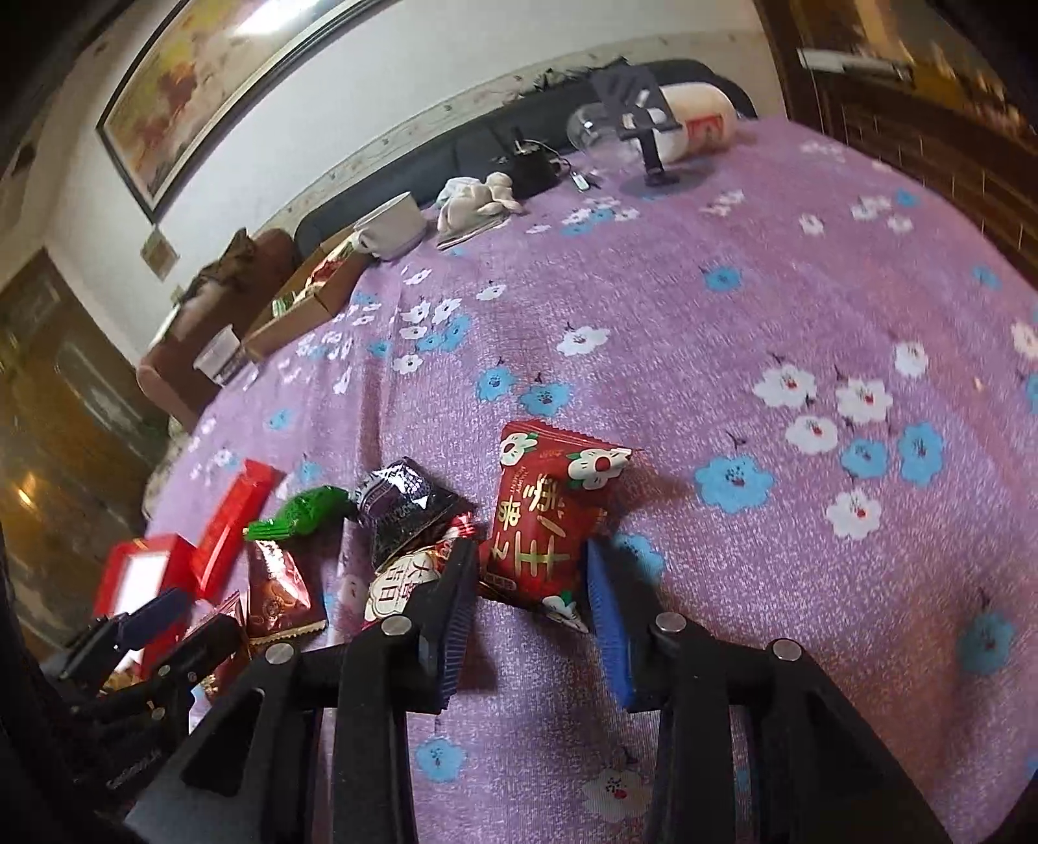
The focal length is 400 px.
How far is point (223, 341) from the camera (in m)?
0.388
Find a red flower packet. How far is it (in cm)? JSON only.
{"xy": [552, 513], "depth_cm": 11.6}
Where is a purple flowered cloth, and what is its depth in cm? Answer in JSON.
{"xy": [747, 293], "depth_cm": 17.4}
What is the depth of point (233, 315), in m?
1.178
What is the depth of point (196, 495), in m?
0.303
